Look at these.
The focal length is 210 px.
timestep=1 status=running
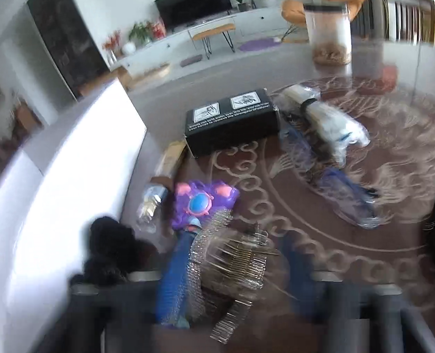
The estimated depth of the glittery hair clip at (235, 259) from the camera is 111 mm.
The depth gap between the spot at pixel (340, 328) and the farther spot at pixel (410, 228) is 69 mm.
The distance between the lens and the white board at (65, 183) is 161 mm.
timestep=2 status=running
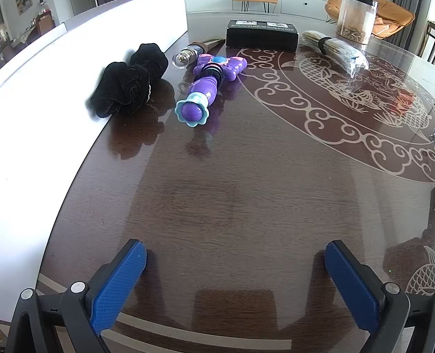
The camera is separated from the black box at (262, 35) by 246 mm.
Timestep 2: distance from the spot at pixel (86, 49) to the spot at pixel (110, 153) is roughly 95 mm
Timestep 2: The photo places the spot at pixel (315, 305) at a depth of 90 mm.
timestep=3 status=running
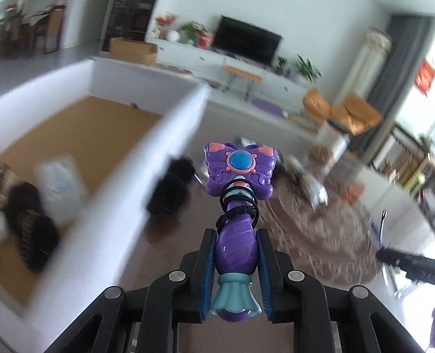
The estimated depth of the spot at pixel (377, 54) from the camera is 1855 mm.
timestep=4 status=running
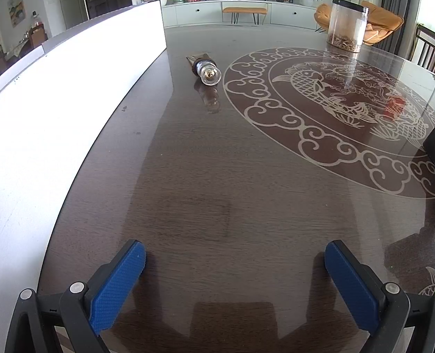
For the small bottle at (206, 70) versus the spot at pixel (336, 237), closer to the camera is the spot at pixel (336, 237).
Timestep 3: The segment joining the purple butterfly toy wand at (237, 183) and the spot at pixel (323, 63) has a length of 3184 mm.
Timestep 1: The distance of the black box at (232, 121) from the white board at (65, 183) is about 176 mm.
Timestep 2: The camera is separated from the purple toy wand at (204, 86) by 160 mm.
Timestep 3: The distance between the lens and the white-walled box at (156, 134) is 239 mm.
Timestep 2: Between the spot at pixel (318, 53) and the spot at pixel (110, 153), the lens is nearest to the spot at pixel (110, 153).
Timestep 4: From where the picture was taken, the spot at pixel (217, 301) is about 96 mm away.
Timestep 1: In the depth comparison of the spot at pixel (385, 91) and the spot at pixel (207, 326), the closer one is the spot at pixel (207, 326).
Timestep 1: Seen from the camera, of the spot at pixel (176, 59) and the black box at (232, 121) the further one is the spot at pixel (176, 59).
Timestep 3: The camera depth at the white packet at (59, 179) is 250 mm.
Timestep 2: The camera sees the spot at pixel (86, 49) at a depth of 129 mm.
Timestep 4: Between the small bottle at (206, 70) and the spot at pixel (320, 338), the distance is 244 mm.
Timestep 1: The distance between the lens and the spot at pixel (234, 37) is 2197 mm.
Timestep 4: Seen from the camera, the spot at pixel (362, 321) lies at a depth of 54 mm.
